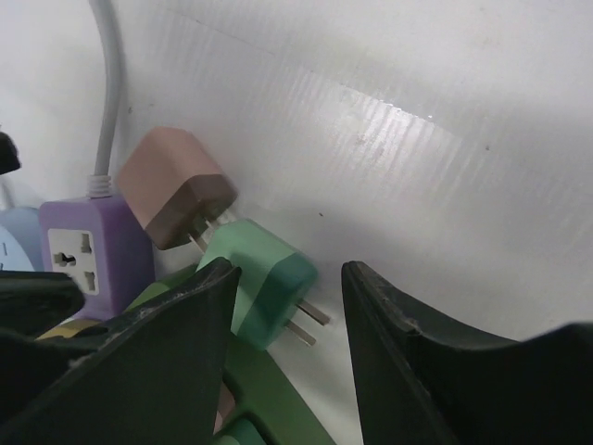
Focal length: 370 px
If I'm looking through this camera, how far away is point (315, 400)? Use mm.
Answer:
179
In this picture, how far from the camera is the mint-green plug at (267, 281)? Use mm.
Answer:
149
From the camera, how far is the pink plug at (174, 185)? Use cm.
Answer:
15.8
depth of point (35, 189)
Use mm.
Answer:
235
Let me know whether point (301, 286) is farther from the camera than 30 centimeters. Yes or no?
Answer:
no
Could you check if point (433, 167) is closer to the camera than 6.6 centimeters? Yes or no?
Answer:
no
